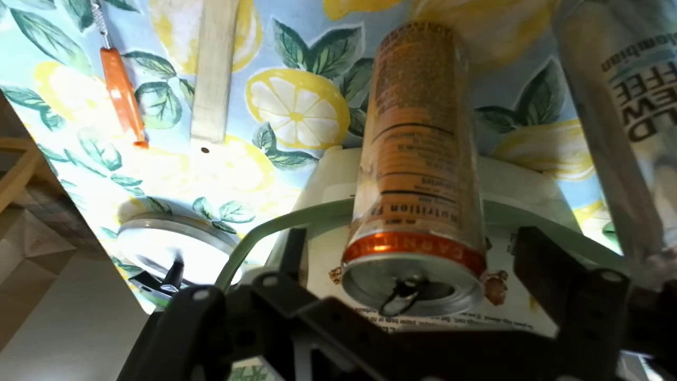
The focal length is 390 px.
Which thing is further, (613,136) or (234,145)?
(234,145)

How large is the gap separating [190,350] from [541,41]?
0.225 meters

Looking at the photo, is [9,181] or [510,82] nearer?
[510,82]

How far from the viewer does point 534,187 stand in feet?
0.894

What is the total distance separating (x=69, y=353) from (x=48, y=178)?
680 mm

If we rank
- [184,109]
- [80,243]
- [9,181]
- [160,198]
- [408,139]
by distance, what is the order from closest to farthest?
1. [408,139]
2. [184,109]
3. [160,198]
4. [9,181]
5. [80,243]

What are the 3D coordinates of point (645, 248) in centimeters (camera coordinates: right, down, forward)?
(9.3, 1.7, 12.0)

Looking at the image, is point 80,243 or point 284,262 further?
point 80,243

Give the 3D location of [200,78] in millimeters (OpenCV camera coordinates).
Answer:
(-96, -78, 265)

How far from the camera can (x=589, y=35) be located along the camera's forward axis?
0.567ft

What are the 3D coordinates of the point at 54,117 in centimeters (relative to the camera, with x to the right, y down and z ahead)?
(-24.4, -6.5, 33.1)

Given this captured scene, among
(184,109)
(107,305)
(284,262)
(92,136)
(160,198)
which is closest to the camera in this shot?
(284,262)

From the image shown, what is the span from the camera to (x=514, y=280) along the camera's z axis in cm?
21.4

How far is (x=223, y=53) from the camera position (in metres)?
0.250

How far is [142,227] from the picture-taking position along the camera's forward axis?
16.33 inches

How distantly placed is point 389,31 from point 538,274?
15.5 centimetres

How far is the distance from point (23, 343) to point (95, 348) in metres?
0.282

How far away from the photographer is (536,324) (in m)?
0.198

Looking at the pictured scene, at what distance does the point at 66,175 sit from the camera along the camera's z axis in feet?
1.303

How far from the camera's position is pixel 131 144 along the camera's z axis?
330 millimetres

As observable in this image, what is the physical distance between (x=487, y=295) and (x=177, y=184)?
294 millimetres

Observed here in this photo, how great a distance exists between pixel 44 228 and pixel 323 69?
4.244 ft

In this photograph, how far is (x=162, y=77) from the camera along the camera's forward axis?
0.277 metres
